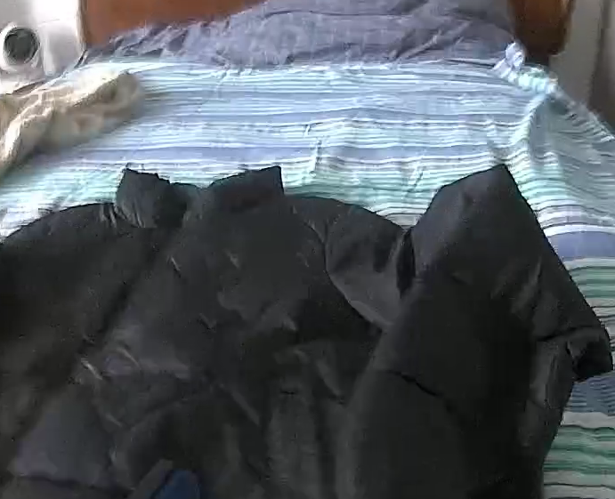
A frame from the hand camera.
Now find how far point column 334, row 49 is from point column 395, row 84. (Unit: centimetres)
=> 35.2
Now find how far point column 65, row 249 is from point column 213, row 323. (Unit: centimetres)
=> 25.2
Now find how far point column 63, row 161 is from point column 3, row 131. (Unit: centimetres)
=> 17.9
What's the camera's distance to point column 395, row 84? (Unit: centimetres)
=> 123.3
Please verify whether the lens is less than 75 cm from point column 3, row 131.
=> No.
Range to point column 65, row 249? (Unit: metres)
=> 0.581
